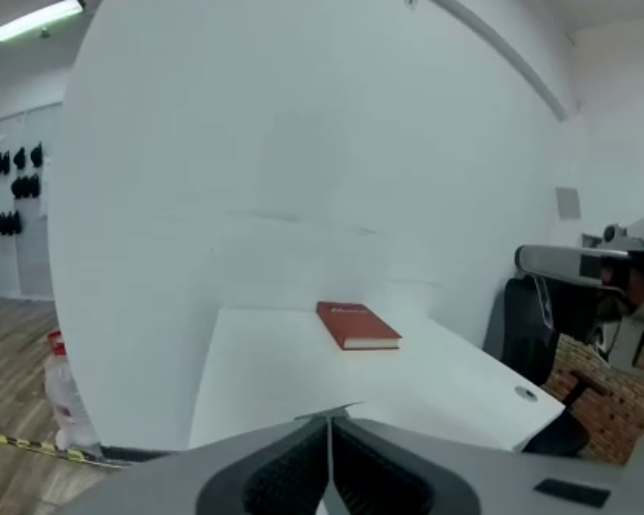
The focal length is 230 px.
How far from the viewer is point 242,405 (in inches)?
11.32

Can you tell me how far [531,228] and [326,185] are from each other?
1154mm

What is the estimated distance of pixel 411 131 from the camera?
737 mm

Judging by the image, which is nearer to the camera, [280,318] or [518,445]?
[518,445]

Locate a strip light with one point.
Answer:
[37,17]

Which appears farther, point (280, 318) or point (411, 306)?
point (411, 306)

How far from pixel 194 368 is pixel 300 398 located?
0.506m

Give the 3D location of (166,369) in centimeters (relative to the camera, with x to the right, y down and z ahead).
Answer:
(-50.9, 34.1, 60.9)

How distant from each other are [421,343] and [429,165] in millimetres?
608

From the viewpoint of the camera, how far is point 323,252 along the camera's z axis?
2.342ft

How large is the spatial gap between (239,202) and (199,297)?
11.51 inches

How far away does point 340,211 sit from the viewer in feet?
2.328

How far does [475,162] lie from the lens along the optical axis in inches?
32.94

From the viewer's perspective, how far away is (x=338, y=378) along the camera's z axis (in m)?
0.391

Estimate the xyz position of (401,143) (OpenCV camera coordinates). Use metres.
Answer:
(0.257, -0.383, 0.734)

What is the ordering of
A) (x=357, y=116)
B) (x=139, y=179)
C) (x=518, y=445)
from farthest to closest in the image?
(x=357, y=116) > (x=139, y=179) > (x=518, y=445)

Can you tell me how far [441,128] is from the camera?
770 millimetres

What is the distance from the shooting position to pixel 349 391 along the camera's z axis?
1.182 ft
